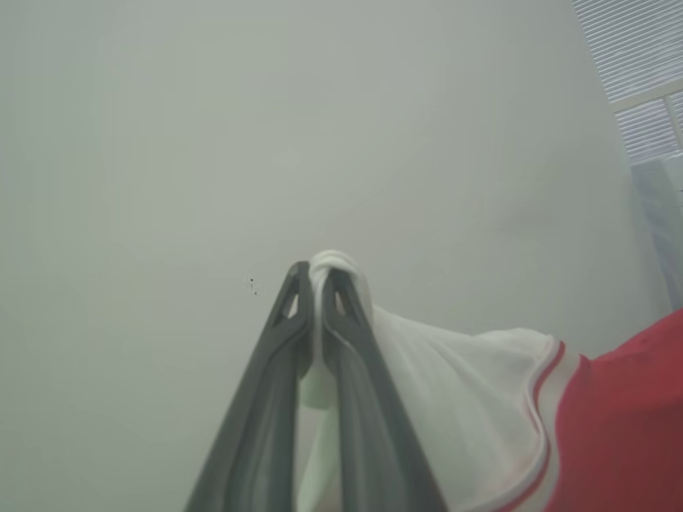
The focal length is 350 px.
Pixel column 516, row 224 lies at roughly 828 mm from the camera.
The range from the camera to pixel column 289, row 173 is 669 mm.
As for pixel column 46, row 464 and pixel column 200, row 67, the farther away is pixel column 200, row 67.
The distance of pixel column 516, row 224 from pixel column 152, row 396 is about 826 mm.
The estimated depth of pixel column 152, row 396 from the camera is 556 mm.
